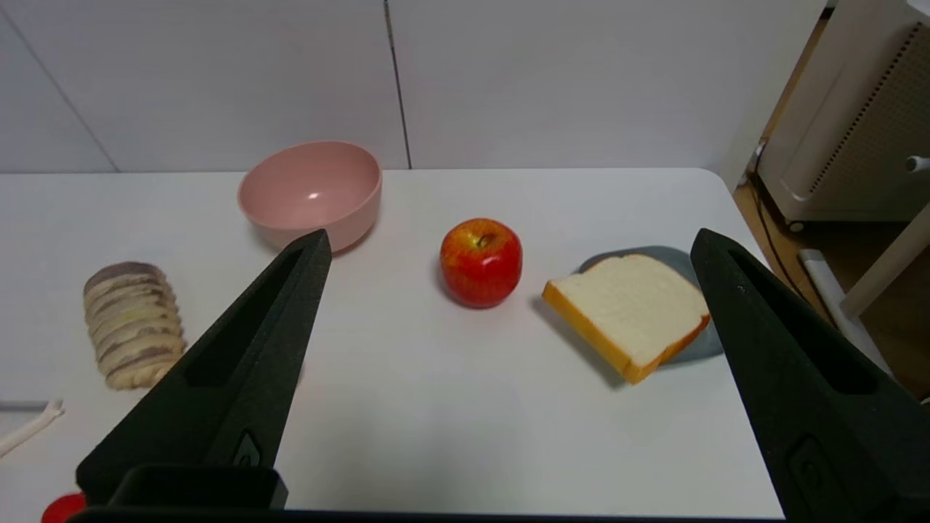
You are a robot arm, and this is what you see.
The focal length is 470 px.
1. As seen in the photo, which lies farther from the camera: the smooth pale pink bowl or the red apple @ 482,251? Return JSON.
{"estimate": "smooth pale pink bowl"}
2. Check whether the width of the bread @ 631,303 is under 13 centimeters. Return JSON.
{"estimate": true}
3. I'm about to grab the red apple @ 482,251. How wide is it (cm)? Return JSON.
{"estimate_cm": 7.3}
